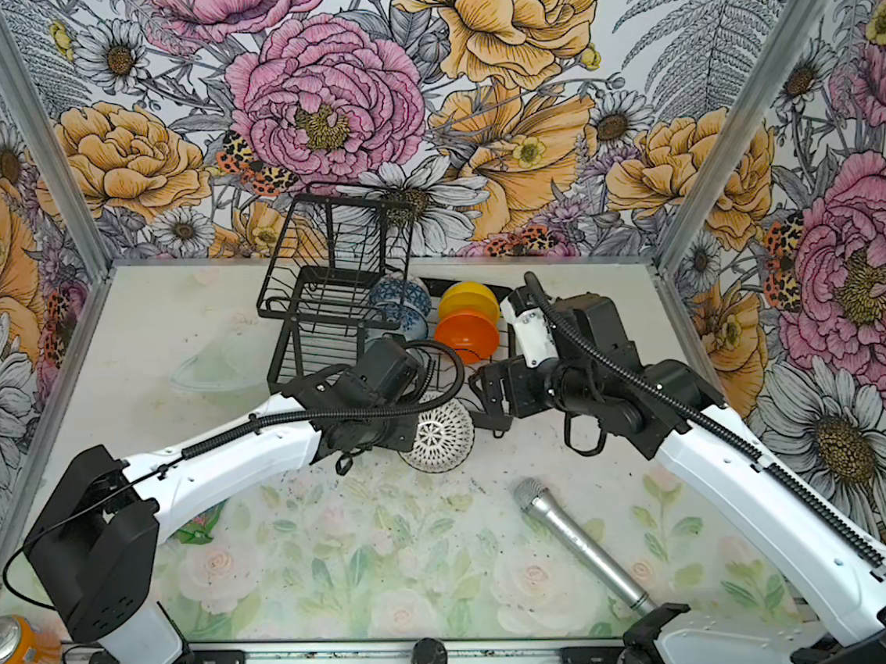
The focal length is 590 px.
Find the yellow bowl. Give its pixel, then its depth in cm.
(464, 294), 105.1 cm
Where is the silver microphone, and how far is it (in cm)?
(535, 497), 87.2 cm
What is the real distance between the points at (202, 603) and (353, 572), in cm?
21.2
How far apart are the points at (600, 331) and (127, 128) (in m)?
0.865
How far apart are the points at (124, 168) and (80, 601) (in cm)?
85.8
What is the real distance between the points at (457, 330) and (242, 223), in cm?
49.6
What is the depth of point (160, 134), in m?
1.047
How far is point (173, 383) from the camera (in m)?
1.046
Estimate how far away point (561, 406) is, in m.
0.649
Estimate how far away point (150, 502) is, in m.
0.454
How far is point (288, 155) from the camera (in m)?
1.080
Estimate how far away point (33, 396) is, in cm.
102.9
